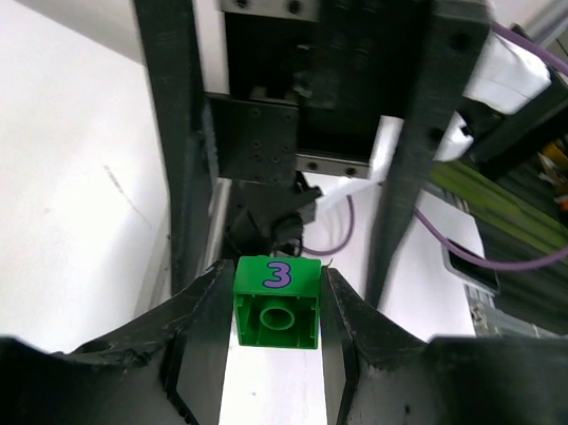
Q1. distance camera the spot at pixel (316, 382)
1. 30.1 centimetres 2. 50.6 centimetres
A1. 2

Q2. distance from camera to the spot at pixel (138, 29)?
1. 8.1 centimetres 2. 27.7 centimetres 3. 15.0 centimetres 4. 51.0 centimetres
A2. 3

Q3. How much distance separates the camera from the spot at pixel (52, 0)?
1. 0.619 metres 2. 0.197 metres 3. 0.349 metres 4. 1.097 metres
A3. 1

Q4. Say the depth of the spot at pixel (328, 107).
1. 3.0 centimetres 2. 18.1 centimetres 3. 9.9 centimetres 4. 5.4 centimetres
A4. 2

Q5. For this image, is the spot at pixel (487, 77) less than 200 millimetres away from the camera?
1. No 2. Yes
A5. 1

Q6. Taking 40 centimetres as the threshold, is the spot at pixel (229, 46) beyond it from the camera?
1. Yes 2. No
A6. 2

